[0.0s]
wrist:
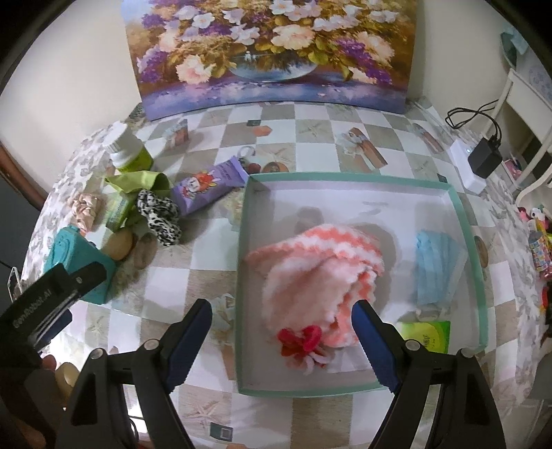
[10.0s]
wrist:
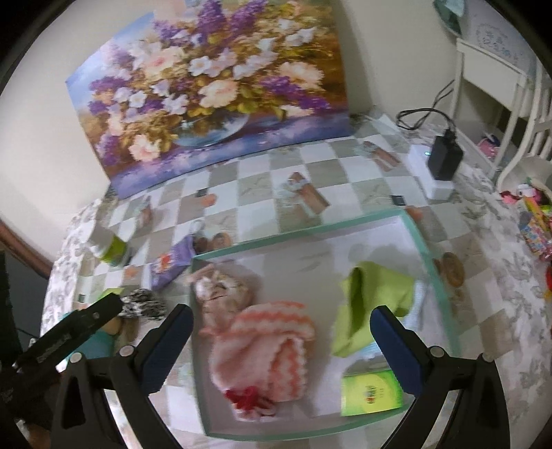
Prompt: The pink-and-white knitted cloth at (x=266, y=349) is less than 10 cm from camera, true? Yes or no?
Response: no

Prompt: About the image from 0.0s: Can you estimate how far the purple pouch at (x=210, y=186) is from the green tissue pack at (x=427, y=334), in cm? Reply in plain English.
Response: The vector from the green tissue pack at (x=427, y=334) to the purple pouch at (x=210, y=186) has a length of 29.3 cm.

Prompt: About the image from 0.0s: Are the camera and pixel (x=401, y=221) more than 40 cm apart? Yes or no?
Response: no

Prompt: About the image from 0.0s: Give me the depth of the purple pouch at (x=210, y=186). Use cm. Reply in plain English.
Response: The purple pouch at (x=210, y=186) is at a depth of 24.4 cm.

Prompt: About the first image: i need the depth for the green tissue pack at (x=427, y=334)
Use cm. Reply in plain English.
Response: Judging by eye, the green tissue pack at (x=427, y=334) is 15.8 cm from the camera.

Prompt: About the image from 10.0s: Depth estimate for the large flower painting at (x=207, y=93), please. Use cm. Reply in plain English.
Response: The large flower painting at (x=207, y=93) has a depth from the camera of 30.9 cm.

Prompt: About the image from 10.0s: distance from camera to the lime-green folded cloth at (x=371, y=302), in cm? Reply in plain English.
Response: The picture puts the lime-green folded cloth at (x=371, y=302) at a depth of 18.0 cm.

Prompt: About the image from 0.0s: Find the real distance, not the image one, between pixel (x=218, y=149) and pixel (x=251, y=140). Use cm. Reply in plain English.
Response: Between pixel (x=218, y=149) and pixel (x=251, y=140), the distance is 5.6 cm.

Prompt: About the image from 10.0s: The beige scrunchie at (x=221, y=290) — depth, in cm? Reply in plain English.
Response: The z-distance from the camera to the beige scrunchie at (x=221, y=290) is 24.3 cm.

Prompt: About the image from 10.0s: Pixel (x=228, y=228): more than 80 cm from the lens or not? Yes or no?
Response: no

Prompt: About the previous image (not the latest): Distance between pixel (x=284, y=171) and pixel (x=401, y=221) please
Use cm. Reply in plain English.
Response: Pixel (x=284, y=171) and pixel (x=401, y=221) sit about 17.0 cm from each other.

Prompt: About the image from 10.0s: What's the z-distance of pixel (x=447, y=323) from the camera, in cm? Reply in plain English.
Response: Pixel (x=447, y=323) appears at a camera distance of 17.1 cm.

